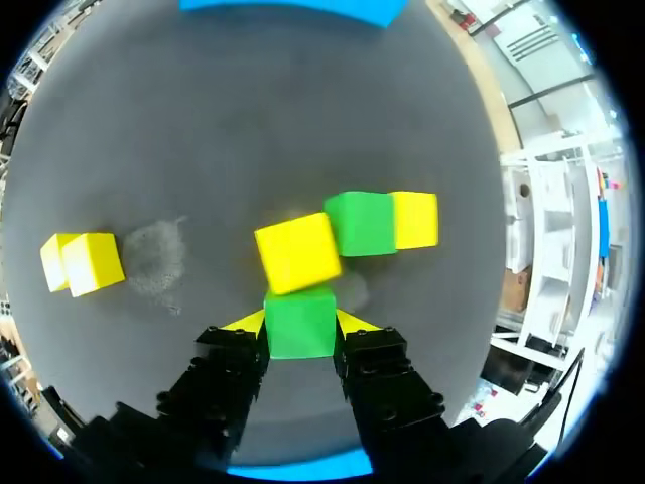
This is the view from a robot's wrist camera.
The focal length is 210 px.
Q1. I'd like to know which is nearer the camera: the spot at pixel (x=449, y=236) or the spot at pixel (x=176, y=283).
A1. spot at pixel (x=176, y=283)

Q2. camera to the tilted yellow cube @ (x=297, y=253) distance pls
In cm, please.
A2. 8.8

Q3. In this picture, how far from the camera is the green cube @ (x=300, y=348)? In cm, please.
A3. 8.6

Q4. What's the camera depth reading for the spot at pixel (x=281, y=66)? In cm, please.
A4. 11.3

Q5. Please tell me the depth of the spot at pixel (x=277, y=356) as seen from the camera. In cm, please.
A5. 8.5

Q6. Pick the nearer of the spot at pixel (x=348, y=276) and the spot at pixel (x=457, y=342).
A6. spot at pixel (x=348, y=276)

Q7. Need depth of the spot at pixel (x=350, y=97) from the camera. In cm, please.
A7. 12.3

